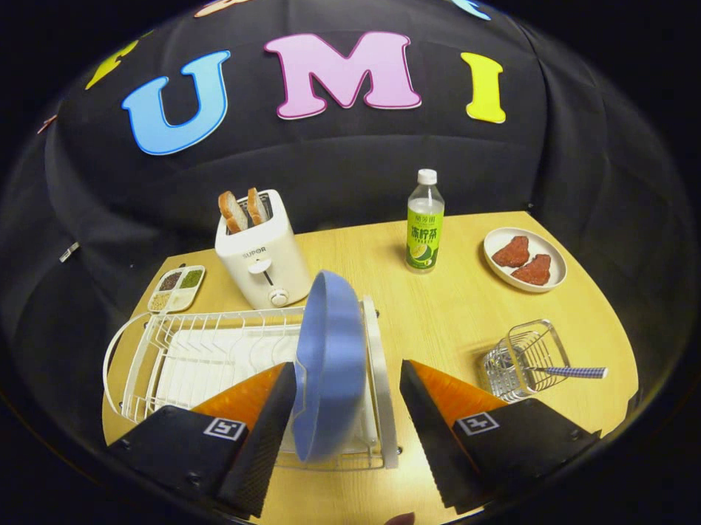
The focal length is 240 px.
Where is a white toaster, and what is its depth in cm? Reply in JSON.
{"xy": [259, 259], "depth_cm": 32.4}
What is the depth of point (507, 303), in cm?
35.8
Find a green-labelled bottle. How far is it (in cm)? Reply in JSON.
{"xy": [424, 222], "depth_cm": 35.6}
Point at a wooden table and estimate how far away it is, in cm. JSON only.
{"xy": [461, 303], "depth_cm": 37.5}
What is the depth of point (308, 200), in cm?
58.7
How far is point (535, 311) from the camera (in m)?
0.333
